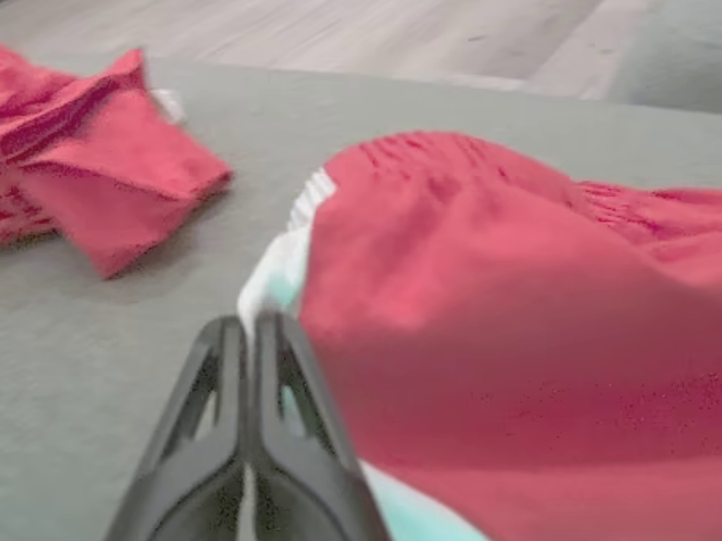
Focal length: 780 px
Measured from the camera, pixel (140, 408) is 233 mm away.
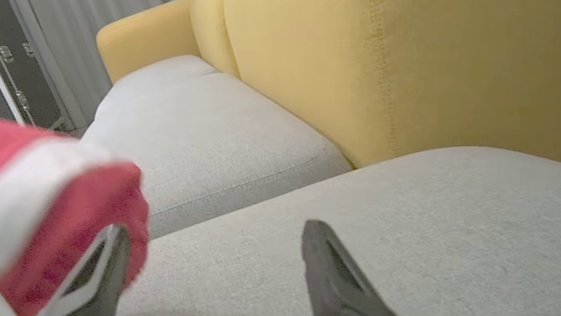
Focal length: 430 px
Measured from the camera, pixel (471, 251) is 309 mm away.
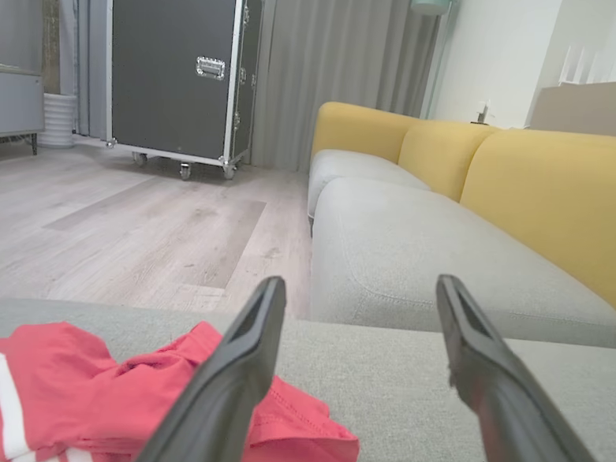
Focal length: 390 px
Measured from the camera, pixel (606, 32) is 1598 mm away.
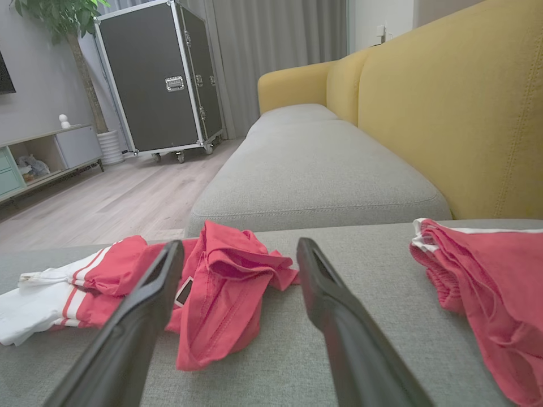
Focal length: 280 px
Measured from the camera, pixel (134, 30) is 2231 mm away.
